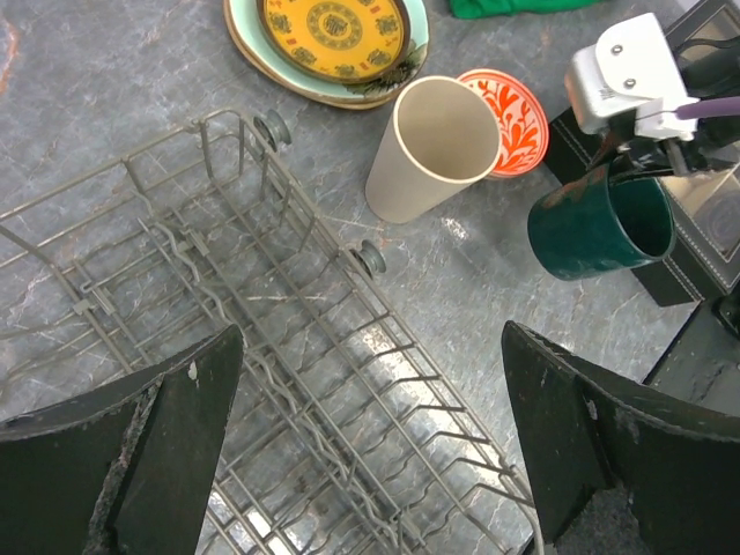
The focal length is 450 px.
**Question:** left or right of the jaws: the dark green mug
**Answer:** right

**Question:** Say the depth of the beige cup. (in inches)
**Answer:** approx. 16.0 inches

**Question:** How far should the end effector advance along its axis to be level with the dish rack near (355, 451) in inches?
**Answer:** approx. 2.0 inches

**Question:** In which direction and by how much should the end effector translate sideways to align with the dish rack in inches?
**Answer:** left by 0.6 inches

**Question:** Must the end effector translate rightward to align with the beige cup? Reply YES or NO.
**Answer:** YES

**Question:** Would the gripper still be short of the dark green mug after advancing 4 inches in the direction it points? Reply YES or NO.
**Answer:** YES

